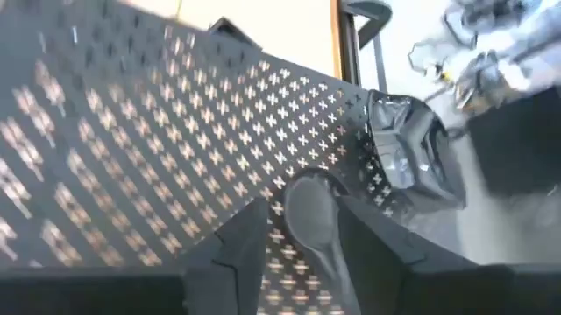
To line the hand up with the small glossy black teardrop plate at pixel (312, 214), how far left or right, and how far up or down? (Unit: millimeters) Roughly is fine.
right: 10 mm; down: 36 mm

Side offset from my fingertips to the black box at pixel (410, 150)? (Unit: millimeters) Roughly is fine.
right: 79 mm

How much further along its pointing direction must the tool tip go to reach the level of the small glossy black teardrop plate at pixel (312, 214)? (Unit: millimeters) Roughly is fine.
54 mm

